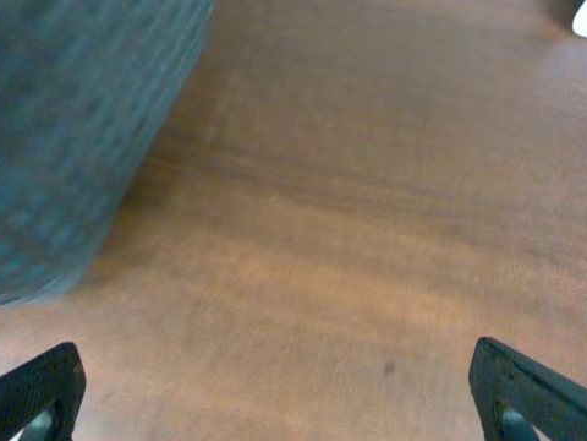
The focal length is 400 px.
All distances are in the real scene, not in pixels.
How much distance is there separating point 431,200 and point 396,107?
0.103m

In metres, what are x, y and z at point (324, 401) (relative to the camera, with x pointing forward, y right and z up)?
(0.280, 0.022, -0.127)

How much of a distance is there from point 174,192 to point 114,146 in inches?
3.15

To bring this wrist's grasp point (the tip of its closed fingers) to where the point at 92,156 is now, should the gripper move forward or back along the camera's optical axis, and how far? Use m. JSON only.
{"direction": "forward", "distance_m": 0.148}

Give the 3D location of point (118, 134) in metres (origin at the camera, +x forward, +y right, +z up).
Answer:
(0.265, -0.119, 0.059)

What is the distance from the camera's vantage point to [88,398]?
10.63 inches

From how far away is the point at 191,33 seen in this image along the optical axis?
1.105 ft

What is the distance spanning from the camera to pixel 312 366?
0.947 ft

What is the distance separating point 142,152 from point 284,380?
21.1cm

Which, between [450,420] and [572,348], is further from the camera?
[572,348]

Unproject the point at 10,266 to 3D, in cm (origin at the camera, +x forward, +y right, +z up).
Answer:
(21.8, -16.1, -2.6)

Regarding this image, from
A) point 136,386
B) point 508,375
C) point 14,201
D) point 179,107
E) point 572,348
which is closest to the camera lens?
point 508,375

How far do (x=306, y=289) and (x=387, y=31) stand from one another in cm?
30.0

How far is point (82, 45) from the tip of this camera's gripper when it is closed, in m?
0.190

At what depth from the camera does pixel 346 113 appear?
38.4cm

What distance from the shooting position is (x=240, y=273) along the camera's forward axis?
313mm

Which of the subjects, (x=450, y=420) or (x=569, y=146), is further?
(x=569, y=146)

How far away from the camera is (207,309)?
11.83 inches

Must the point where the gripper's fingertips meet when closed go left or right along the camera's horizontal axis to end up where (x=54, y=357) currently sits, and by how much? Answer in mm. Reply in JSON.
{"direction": "left", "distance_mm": 47}

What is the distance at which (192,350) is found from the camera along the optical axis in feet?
0.944

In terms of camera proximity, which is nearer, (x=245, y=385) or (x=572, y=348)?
(x=245, y=385)

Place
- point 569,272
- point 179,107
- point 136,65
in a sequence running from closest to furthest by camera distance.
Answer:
point 136,65 < point 569,272 < point 179,107

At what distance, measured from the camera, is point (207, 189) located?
34.2 cm

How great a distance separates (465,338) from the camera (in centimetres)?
30.3

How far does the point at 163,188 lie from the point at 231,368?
161 mm

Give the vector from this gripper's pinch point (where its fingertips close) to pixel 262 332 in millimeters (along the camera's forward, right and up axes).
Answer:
(201, -19, -50)

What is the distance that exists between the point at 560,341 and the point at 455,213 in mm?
123
